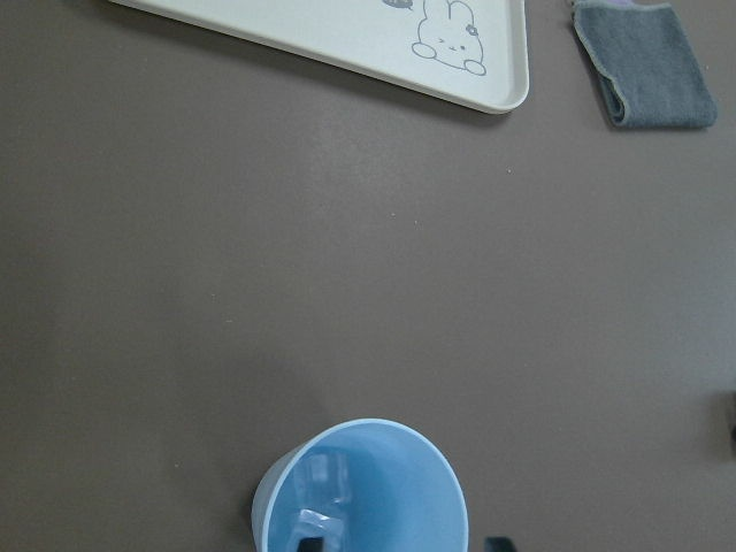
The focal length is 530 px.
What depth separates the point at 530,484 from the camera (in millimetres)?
309

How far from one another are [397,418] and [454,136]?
193 millimetres

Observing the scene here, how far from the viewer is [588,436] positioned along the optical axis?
0.333 metres

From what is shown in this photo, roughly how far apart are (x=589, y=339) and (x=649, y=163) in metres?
0.173

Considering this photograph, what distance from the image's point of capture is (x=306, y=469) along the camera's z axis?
10.21 inches

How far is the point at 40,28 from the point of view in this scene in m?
0.281

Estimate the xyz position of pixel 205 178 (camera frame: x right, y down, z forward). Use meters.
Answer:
(-0.089, -0.055, 0.291)

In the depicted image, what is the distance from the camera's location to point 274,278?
0.947ft

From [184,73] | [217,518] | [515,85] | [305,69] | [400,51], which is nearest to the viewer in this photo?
[217,518]

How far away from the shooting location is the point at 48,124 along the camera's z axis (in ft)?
0.881

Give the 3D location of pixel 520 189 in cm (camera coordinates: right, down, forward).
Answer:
(10.6, -6.3, 37.3)

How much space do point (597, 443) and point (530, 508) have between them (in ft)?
0.215

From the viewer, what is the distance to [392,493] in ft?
0.784

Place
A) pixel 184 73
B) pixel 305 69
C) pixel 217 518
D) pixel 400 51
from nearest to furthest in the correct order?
pixel 217 518, pixel 184 73, pixel 305 69, pixel 400 51

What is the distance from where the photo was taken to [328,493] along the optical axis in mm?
260

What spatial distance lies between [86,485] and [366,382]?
13.9 centimetres

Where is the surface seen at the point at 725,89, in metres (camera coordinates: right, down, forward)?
(0.340, -0.181, 0.507)

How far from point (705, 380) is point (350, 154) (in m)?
0.300

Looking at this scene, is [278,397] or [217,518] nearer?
[217,518]

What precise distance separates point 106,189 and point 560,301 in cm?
28.1

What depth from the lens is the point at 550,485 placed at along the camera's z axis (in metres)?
0.313

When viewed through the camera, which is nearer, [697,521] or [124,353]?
[124,353]

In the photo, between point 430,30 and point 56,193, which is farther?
point 430,30
